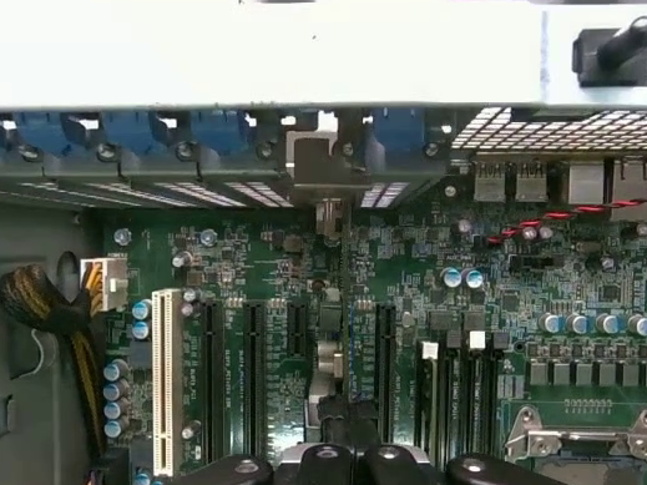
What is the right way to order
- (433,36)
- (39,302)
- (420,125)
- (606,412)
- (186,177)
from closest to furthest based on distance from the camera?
(433,36) → (420,125) → (186,177) → (39,302) → (606,412)

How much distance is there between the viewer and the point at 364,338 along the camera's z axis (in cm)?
22.8

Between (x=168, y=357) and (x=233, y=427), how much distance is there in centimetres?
4.6

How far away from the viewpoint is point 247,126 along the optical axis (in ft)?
0.385

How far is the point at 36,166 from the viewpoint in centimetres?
12.7

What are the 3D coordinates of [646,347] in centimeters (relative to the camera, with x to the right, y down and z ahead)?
(14.9, 4.8, 22.1)

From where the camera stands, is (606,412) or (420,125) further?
(606,412)

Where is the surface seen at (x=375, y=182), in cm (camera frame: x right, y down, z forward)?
(1.4, -1.6, 13.7)

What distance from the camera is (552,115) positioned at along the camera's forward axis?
0.096 meters

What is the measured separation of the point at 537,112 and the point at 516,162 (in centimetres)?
11.7

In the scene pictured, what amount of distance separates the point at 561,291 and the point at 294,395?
0.134 metres

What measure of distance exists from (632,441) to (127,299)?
0.246 metres

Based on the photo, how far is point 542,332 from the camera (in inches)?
8.83

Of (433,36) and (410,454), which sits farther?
(410,454)

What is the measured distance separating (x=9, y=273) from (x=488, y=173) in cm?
19.1

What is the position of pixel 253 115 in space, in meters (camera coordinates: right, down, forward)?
(-0.017, -0.030, 0.120)

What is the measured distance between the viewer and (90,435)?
0.230m

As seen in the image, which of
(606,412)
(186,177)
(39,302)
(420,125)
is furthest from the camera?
(606,412)

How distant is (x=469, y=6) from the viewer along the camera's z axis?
0.262 feet

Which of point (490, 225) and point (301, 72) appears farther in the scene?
point (490, 225)

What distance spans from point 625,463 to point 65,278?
27.1cm

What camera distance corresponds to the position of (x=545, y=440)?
21.8 cm

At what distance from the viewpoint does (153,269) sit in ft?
0.772
